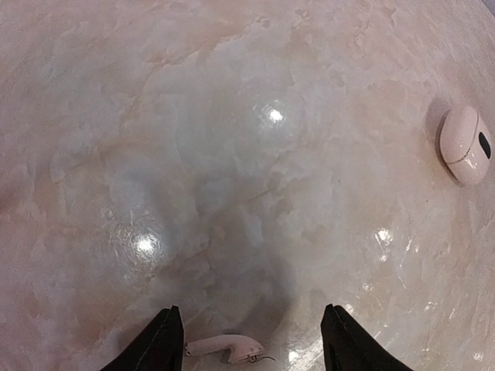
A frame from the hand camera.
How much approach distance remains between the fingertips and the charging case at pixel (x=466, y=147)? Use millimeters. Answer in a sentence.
The axial distance from the jaws to the charging case at pixel (x=466, y=147) is 61 millimeters.
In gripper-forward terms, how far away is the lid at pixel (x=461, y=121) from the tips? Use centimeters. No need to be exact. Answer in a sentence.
Measured along the approach axis, the fingertips are short of the lid at pixel (x=461, y=121) by 7 centimeters.
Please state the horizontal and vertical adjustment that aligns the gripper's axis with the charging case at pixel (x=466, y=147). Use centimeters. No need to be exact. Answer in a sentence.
The alignment correction needed for the charging case at pixel (x=466, y=147) in the gripper's own frame is 13 centimeters to the right and 5 centimeters up.
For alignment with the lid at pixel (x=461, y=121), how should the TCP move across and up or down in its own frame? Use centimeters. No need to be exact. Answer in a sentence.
To center the lid at pixel (x=461, y=121) on the tool axis, the gripper moves 13 centimeters to the right and 7 centimeters up.
